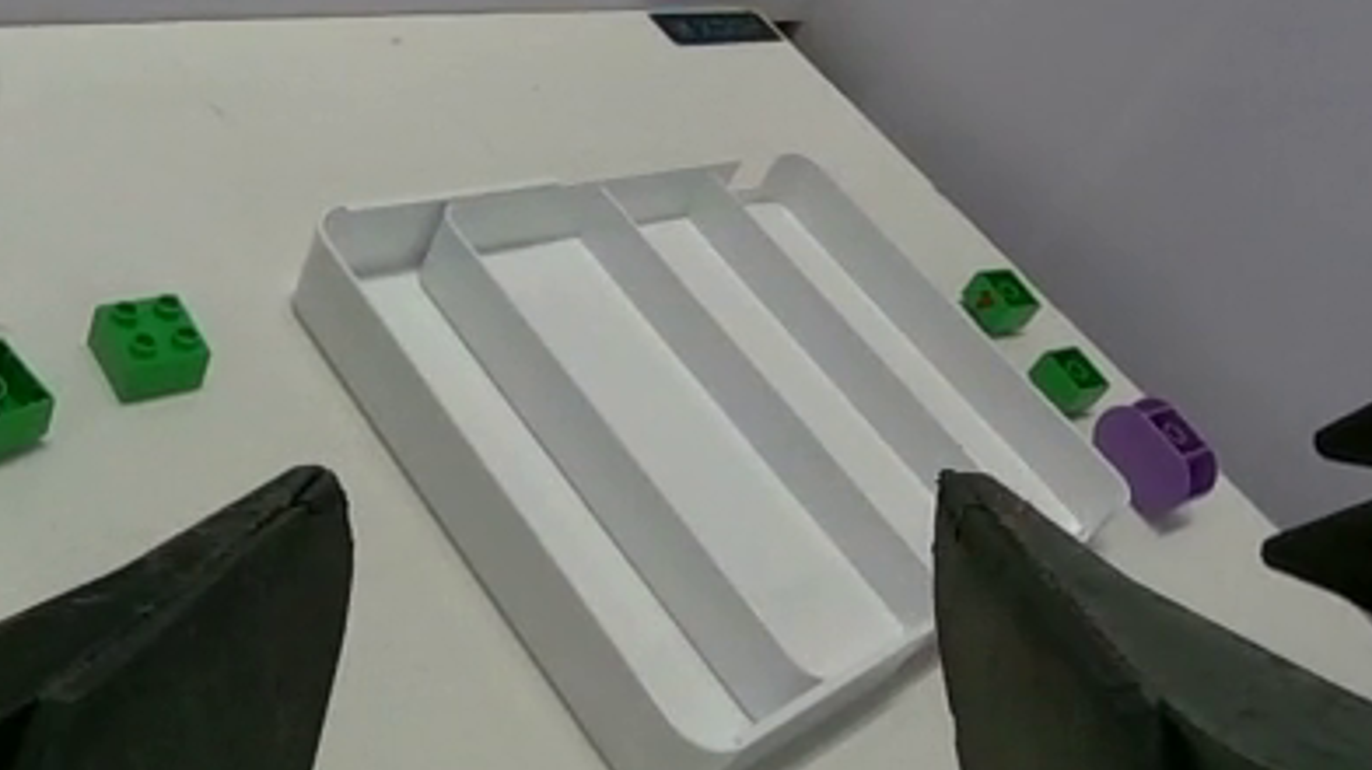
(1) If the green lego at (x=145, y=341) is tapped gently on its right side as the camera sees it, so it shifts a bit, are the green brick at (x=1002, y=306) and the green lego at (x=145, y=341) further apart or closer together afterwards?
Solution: Further apart.
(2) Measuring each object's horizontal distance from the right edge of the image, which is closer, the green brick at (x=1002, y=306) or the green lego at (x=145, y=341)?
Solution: The green brick.
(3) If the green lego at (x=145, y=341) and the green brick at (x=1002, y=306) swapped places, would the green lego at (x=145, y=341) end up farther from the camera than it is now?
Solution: Yes.
